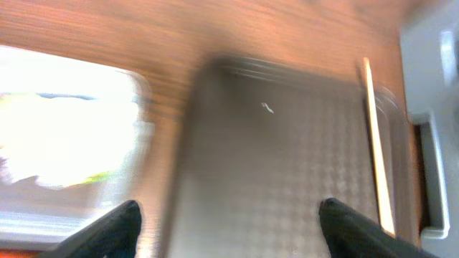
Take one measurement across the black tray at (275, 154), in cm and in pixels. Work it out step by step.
Actual size ~ 25.0 cm
Edges: (177, 158), (370, 158)
Size in the image = 370 - 177 = 193 px
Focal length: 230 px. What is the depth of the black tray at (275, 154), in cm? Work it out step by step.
Depth = focal length * actual size / size in the image = 230 * 25.0 / 193 = 29.8 cm
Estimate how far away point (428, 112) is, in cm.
30.5
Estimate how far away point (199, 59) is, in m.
0.309
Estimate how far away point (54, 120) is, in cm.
25.8
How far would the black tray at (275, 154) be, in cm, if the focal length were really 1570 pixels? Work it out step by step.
Depth = focal length * actual size / size in the image = 1570 * 25.0 / 193 = 203.4 cm
